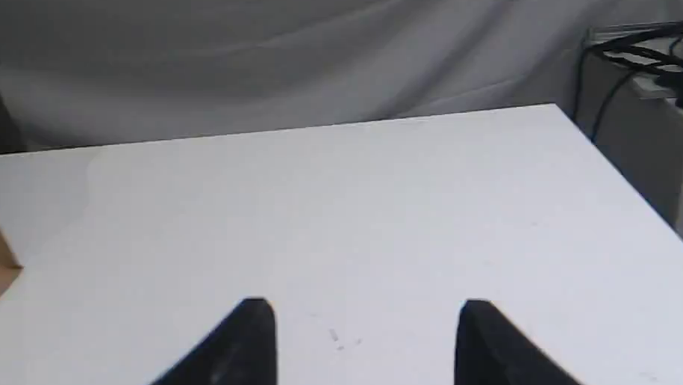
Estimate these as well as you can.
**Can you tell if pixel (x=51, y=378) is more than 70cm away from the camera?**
no

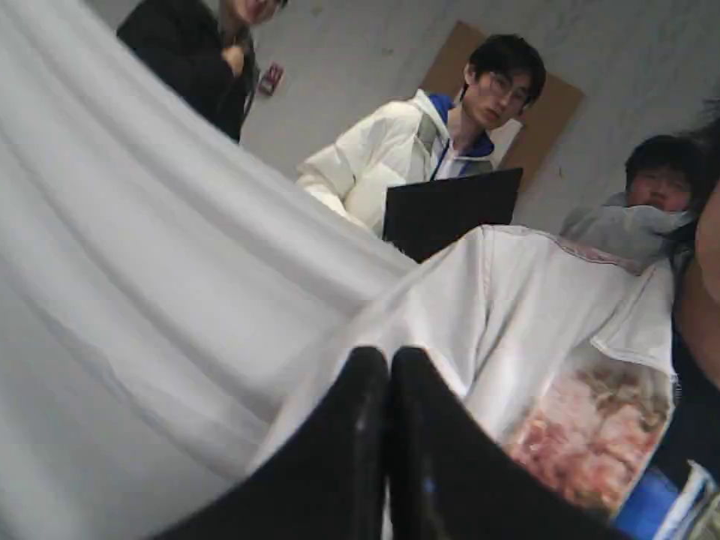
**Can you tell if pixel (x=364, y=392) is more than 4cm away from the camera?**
yes

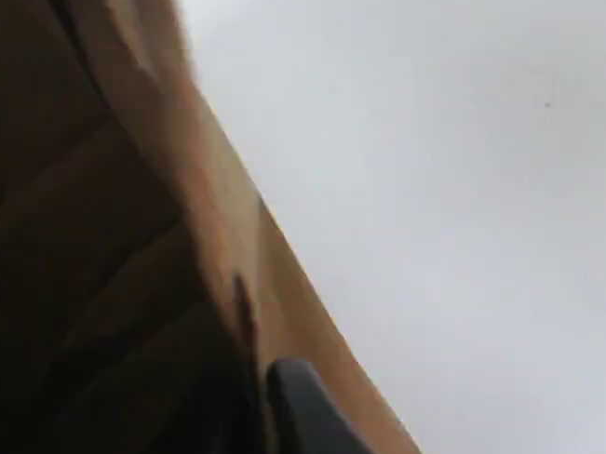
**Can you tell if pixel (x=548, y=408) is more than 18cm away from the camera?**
yes

